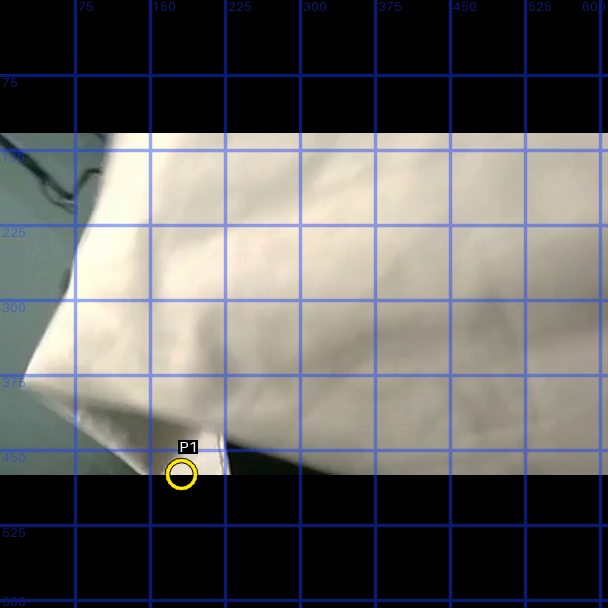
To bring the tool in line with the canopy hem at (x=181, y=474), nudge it left.
